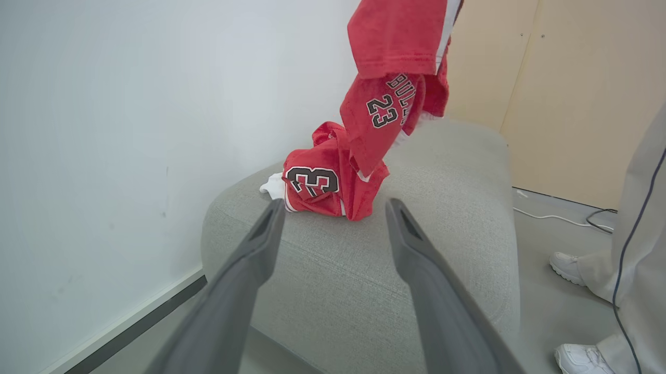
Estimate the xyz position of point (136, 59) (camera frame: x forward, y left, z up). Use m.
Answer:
(0.408, 0.337, 0.236)

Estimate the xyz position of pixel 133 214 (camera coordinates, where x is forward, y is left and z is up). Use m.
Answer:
(0.476, 0.392, -0.032)

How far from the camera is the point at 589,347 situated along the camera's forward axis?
0.542 metres

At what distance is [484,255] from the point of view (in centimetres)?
36.9

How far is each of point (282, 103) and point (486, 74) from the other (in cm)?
111.7

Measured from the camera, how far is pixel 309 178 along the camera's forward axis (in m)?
0.379

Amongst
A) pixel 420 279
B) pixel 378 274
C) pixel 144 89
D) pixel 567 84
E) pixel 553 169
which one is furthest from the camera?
pixel 553 169

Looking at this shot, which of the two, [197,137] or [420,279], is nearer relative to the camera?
[420,279]

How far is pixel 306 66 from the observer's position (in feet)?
2.557

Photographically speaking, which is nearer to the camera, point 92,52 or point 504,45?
point 92,52

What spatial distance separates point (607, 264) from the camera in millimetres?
732

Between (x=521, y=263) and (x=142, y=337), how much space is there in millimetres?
1163

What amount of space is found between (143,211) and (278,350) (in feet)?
1.328

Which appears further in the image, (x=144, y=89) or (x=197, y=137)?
(x=197, y=137)

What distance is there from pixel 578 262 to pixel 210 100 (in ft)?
3.933

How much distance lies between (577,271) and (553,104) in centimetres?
84.0

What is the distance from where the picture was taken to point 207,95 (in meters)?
0.537

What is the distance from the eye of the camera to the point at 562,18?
3.394 ft

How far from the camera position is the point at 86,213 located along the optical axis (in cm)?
40.7

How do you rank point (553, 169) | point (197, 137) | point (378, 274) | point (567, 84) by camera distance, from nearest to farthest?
point (378, 274), point (197, 137), point (567, 84), point (553, 169)

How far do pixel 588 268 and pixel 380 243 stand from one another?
86.4 centimetres

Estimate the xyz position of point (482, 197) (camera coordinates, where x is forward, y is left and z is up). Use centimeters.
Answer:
(50.1, -29.5, 0.3)

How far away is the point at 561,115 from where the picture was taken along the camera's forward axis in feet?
3.897
